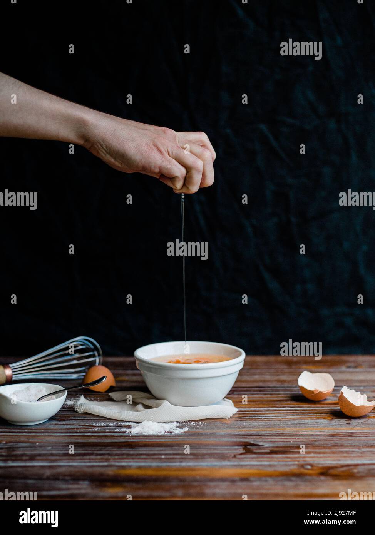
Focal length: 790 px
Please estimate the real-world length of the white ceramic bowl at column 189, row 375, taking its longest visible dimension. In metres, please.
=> 0.129
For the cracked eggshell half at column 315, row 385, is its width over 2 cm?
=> Yes.
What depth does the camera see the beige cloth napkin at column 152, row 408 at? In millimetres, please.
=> 1007
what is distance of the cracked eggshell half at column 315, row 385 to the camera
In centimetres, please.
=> 110.6
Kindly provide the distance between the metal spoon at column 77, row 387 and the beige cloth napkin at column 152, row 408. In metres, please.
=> 0.132
